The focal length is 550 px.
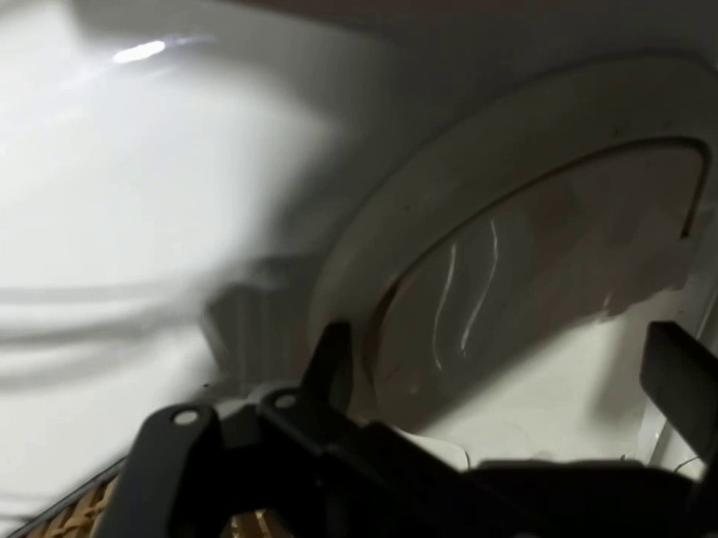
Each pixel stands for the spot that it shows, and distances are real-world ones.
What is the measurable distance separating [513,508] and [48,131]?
10.4cm

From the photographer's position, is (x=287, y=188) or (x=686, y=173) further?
(x=686, y=173)

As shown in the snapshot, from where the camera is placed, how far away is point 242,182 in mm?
126

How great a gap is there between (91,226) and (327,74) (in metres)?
0.06

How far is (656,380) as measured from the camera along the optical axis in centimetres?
14.8

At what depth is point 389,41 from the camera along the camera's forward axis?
0.11 meters

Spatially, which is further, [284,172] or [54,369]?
[54,369]

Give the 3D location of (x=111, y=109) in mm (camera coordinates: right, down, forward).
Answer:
(-47, -30, 108)

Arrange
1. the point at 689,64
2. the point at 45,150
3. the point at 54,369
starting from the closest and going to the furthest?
the point at 45,150 → the point at 689,64 → the point at 54,369

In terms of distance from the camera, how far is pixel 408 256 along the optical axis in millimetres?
148

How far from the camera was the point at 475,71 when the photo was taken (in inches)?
4.72

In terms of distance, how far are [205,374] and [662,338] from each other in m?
0.13

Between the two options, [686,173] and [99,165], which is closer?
[99,165]

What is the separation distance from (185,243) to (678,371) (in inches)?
5.02

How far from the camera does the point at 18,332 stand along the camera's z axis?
0.463 ft

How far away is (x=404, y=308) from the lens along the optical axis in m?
0.16

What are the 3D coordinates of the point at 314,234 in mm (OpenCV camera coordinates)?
(-11, -9, 142)

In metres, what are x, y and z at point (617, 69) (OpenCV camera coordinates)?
(0.062, -0.048, 0.127)

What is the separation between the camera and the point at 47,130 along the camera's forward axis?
10.8 cm

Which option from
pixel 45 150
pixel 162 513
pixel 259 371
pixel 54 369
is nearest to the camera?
pixel 162 513

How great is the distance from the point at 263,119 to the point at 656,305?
6.71 inches

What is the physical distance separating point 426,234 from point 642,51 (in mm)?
68

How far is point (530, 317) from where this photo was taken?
0.18 meters
